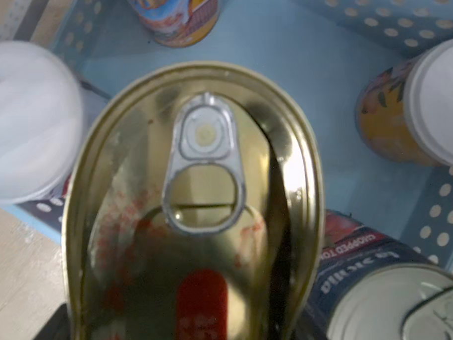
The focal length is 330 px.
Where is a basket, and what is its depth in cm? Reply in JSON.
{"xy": [337, 3], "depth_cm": 23.5}
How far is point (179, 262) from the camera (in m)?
0.085
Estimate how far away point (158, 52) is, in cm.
26.6
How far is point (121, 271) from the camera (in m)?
0.085
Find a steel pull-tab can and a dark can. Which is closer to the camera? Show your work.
Steel pull-tab can: pixel (198, 152), depth ≈ 8.4 cm
Dark can: pixel (406, 321), depth ≈ 14.2 cm
Compare the depths: 8.4 < 14.2
Closer: steel pull-tab can
